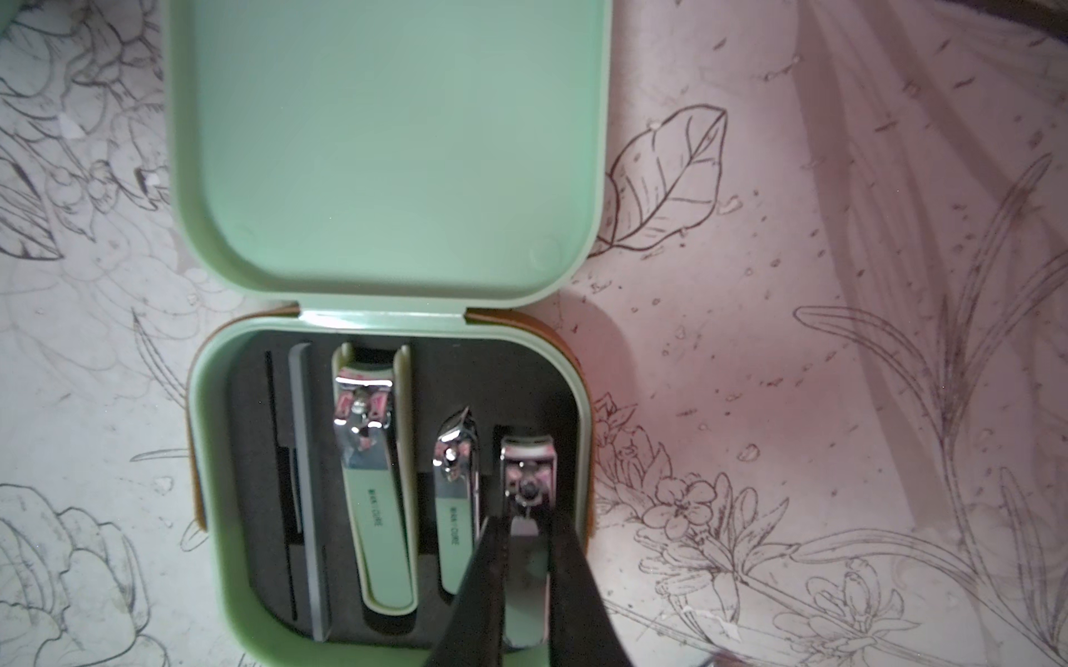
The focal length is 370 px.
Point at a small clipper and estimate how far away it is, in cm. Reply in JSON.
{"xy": [458, 438], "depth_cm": 10.3}
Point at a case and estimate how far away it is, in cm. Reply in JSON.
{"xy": [387, 135], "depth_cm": 10.1}
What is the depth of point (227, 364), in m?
0.102
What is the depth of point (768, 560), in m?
0.124
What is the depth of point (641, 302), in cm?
11.0
